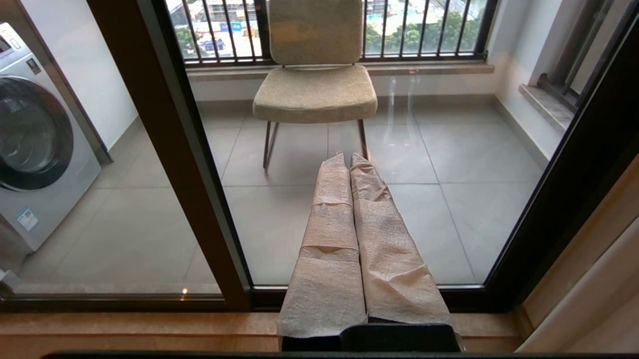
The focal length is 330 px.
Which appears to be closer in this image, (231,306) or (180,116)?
(180,116)

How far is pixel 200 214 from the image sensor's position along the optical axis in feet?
2.843

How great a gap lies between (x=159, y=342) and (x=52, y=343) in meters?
0.379

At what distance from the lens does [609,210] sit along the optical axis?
2.300 ft

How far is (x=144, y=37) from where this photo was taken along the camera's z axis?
0.553m

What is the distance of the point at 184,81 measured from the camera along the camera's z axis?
64.8 cm

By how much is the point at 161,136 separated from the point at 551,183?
889mm

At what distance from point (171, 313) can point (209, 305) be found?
0.162m

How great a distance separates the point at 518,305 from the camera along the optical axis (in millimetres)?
1112

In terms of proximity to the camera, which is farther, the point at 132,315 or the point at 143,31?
the point at 132,315

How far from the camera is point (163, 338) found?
3.852ft

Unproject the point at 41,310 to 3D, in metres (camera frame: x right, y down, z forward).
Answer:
(-1.079, 0.474, 1.247)

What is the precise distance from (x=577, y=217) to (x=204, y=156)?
89.9 cm

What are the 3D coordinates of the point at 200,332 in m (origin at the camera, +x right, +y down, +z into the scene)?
(-0.437, 0.530, 1.188)

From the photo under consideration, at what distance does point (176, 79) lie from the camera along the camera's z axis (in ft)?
2.087

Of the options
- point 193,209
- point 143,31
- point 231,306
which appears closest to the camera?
point 143,31

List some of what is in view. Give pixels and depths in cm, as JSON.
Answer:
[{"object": "wooden sill", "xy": [125, 329], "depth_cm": 120.4}]

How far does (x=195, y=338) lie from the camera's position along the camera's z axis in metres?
1.170
